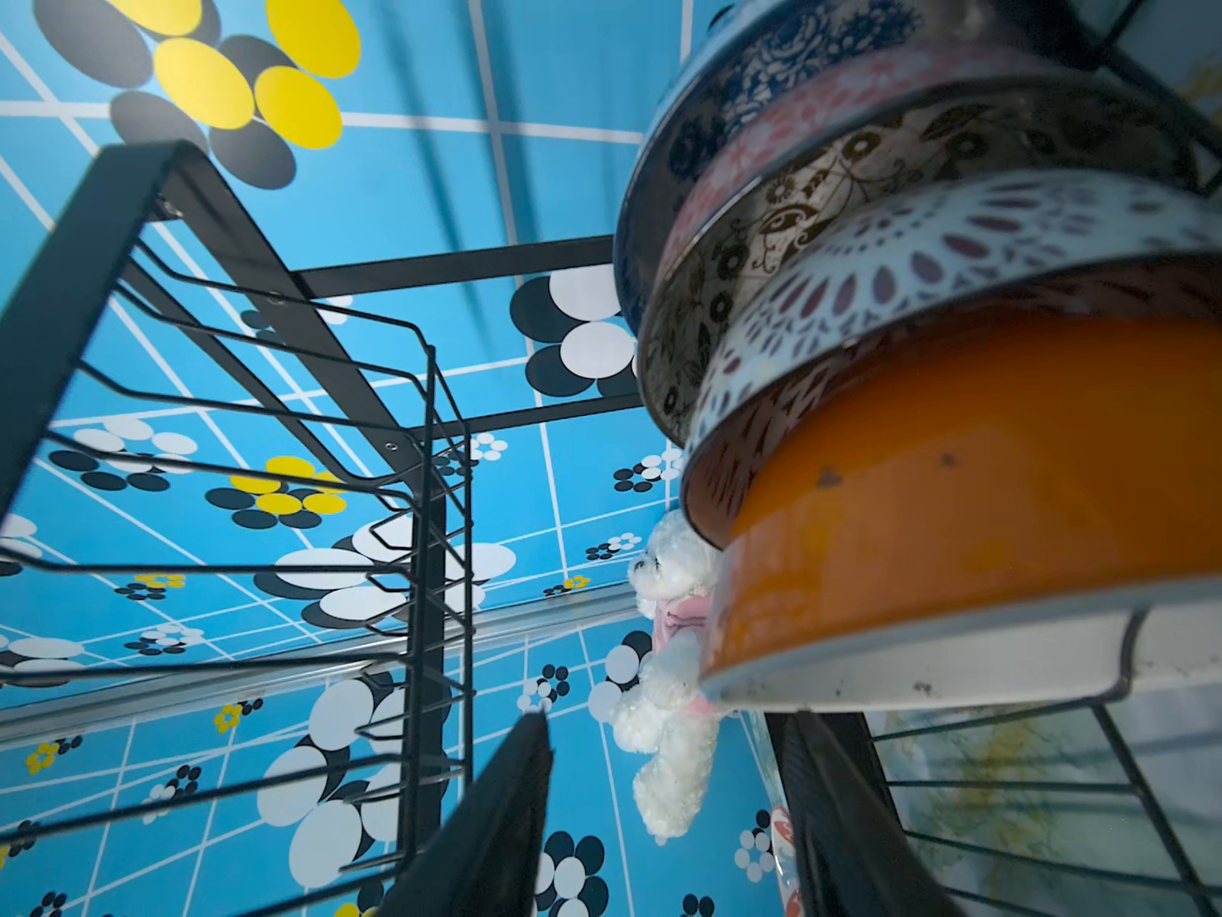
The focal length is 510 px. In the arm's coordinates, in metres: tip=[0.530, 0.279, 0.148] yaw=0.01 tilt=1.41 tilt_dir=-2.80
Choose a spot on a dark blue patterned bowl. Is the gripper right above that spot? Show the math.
Dark blue patterned bowl: pixel (778, 40)
Going straight down, the gripper lands at: (654, 741)
Error right in the picture ≈ -0.081 m, after correcting for the viewing angle (in raw pixels, the point is right of the landing spot)
Error up in the picture ≈ 0.086 m
Picture right, in the arm's axes = (cos(yaw), sin(yaw)) = (cos(0.01), sin(0.01)) = (1.000, 0.010)
Picture up, in the arm's axes = (-sin(yaw), cos(yaw)) = (-0.010, 1.000)
Move = error right * picture right + error up * picture up = -0.081 * (1.000, 0.010) + 0.086 * (-0.010, 1.000) = (-0.082, 0.085) m
Goal = tip + move = (0.530, 0.279) + (-0.082, 0.085) = (0.448, 0.364) m
Length of the move = sqrt((-0.082)^2 + 0.085^2) = 0.118 m
Lined up (within 0.02 m)? 0.118 >= 0.02, so no
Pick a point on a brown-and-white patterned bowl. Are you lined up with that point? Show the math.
Brown-and-white patterned bowl: pixel (1068, 240)
Going straight down, the gripper lands at: (654, 741)
Error right in the picture ≈ -0.019 m, after correcting for the viewing angle (in raw pixels, the point is right of the landing spot)
Error up in the picture ≈ 0.077 m
Picture right, in the arm's axes = (cos(yaw), sin(yaw)) = (cos(0.01), sin(0.01)) = (1.000, 0.010)
Picture up, in the arm's axes = (-sin(yaw), cos(yaw)) = (-0.010, 1.000)
Move = error right * picture right + error up * picture up = -0.019 * (1.000, 0.010) + 0.077 * (-0.010, 1.000) = (-0.020, 0.077) m
Goal = tip + move = (0.530, 0.279) + (-0.020, 0.077) = (0.510, 0.356) m
Length of the move = sqrt((-0.020)^2 + 0.077^2) = 0.080 m
Lined up (within 0.02 m)? 0.080 >= 0.02, so no
